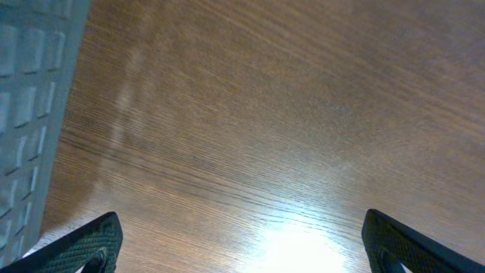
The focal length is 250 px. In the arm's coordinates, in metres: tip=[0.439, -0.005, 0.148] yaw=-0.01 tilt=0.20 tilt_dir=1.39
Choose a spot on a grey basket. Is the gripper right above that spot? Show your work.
Grey basket: at (41, 23)
Spot straight below the gripper: (237, 130)
Gap right in the image ≈ -0.118 m
Gap up in the image ≈ 0.083 m
Image right, in the arm's axes = (cos(yaw), sin(yaw)) = (cos(-0.01), sin(-0.01)) = (1.000, -0.010)
Image up, in the arm's axes = (-sin(yaw), cos(yaw)) = (0.010, 1.000)
Move = gap right × image right + gap up × image up = -0.118 × (1.000, -0.010) + 0.083 × (0.010, 1.000) = (-0.117, 0.084) m
Goal = tip + move = (0.439, -0.005) + (-0.117, 0.084) = (0.322, 0.079) m
Length of the move = √((-0.117)² + 0.084²) = 0.144 m
Lined up (within 0.02 m)? 0.144 ≥ 0.02, so no
